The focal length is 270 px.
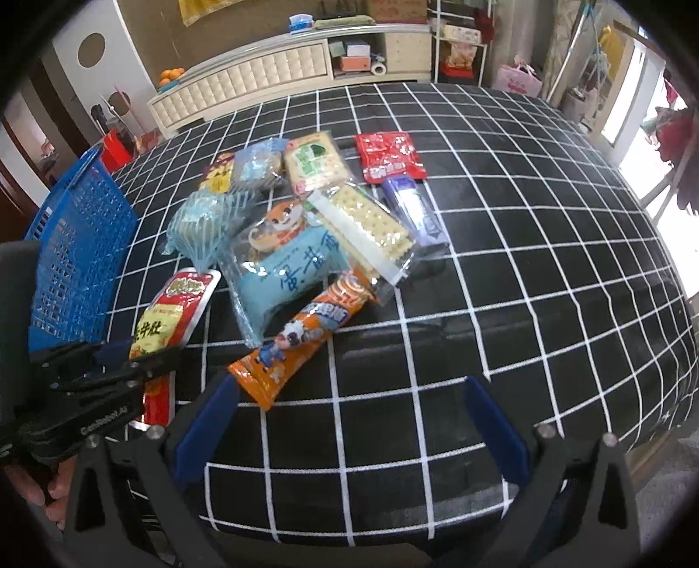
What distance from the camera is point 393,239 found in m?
0.178

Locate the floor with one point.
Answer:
[666,502]

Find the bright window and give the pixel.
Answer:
(639, 109)

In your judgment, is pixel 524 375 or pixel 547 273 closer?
pixel 524 375

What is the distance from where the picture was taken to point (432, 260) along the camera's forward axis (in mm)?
193

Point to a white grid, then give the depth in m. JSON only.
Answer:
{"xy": [503, 244], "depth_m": 0.193}

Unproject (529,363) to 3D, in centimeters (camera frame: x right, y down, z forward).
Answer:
(12.4, 4.6, 15.2)

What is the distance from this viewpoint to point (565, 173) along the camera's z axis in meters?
0.228

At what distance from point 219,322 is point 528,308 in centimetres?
23.4

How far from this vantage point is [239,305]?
16.5 centimetres

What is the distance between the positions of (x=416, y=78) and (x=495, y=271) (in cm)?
160.0

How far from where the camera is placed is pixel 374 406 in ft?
0.502

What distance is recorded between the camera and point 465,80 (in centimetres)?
106.2

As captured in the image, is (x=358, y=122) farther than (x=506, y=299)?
Yes

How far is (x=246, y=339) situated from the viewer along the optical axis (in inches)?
6.36

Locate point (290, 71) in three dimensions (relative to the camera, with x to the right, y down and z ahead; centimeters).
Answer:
(-32.4, -122.6, 105.2)

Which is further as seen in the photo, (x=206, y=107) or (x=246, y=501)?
(x=206, y=107)

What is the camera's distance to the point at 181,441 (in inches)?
2.37

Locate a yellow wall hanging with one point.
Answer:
[205,8]

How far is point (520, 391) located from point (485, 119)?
0.346 metres

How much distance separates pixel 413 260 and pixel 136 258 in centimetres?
29.2
